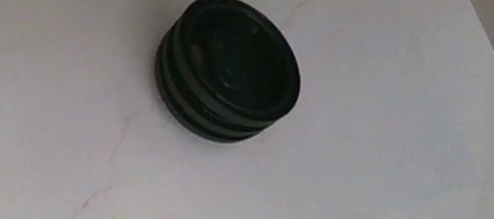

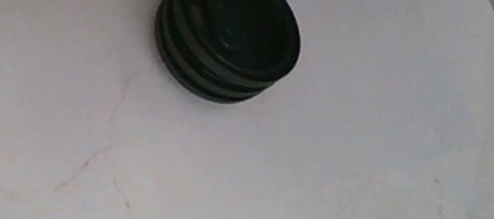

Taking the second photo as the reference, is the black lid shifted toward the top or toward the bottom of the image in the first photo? toward the bottom
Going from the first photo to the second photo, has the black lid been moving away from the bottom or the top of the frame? the bottom
